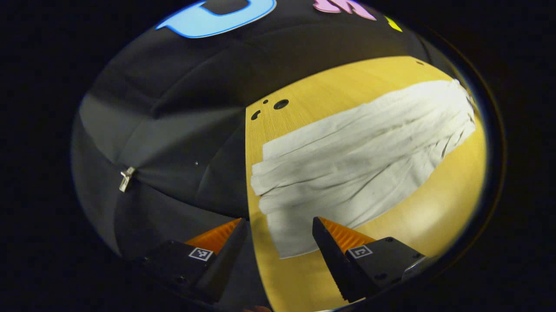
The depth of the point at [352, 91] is 31.9 cm.
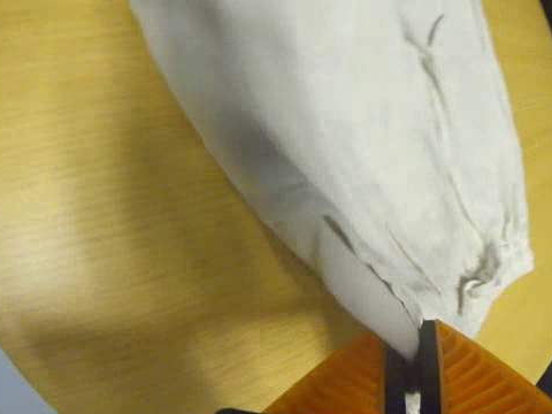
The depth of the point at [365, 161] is 17.8 cm.
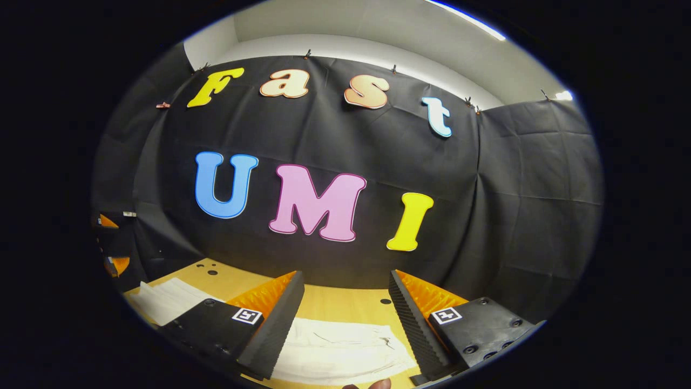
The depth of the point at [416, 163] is 73.5 cm.
